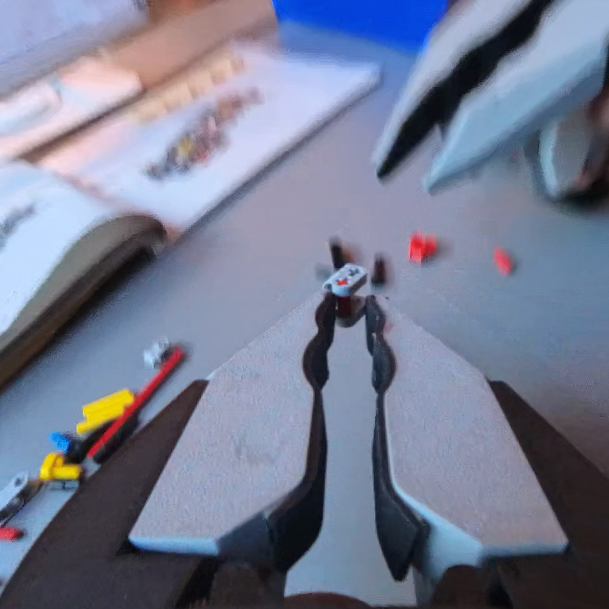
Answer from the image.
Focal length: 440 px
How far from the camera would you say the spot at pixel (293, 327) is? 11.3 cm
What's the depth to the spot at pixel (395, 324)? 11.2 cm
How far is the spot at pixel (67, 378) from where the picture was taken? 24.6 cm
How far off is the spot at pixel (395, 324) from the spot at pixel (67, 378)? 20.3 cm
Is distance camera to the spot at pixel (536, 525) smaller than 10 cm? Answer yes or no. Yes
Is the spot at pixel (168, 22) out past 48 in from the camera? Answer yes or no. No
